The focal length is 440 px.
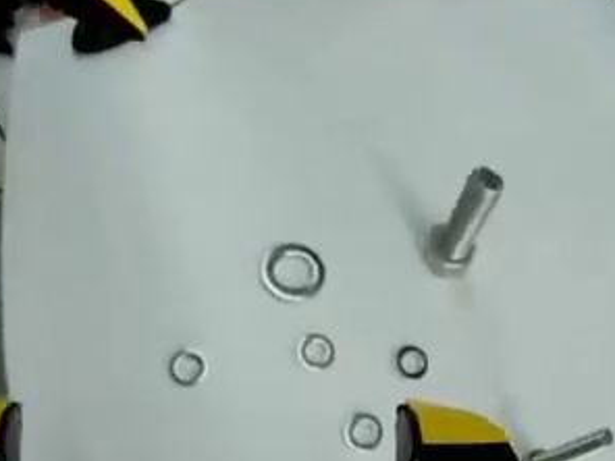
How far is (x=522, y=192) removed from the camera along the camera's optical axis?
29.2 cm

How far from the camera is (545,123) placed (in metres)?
0.349

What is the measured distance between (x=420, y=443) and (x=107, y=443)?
0.144 metres

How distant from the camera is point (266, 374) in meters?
0.198

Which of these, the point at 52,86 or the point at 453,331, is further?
the point at 52,86

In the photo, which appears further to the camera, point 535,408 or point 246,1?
point 246,1

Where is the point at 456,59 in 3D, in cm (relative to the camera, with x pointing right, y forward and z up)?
(15.3, 39.3, 16.1)

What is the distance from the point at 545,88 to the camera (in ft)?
1.279

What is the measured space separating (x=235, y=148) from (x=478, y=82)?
24.3cm

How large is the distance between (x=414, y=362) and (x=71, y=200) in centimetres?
22.0

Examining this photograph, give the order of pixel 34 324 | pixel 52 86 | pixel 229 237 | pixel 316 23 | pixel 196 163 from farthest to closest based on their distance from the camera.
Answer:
pixel 316 23, pixel 52 86, pixel 196 163, pixel 229 237, pixel 34 324

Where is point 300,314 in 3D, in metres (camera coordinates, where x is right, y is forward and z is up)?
(-0.003, 0.219, -0.042)

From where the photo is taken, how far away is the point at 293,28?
15.63 inches

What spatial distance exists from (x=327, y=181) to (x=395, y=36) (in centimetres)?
22.4

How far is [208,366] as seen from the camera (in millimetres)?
196

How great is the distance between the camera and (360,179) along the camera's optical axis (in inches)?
11.01

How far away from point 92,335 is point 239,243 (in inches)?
3.66

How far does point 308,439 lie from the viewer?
182mm

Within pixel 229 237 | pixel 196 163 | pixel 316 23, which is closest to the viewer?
pixel 229 237

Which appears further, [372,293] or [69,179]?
[69,179]

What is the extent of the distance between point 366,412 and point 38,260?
194 mm

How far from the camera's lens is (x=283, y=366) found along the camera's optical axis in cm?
20.1

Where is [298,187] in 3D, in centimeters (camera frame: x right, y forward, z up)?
(-0.5, 27.0, 2.6)
